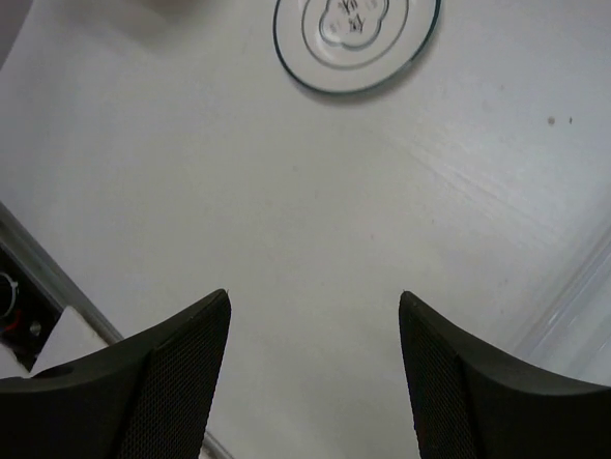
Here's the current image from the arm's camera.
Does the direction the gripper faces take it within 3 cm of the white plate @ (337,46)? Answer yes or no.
No.
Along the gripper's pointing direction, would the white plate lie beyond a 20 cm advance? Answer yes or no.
Yes.
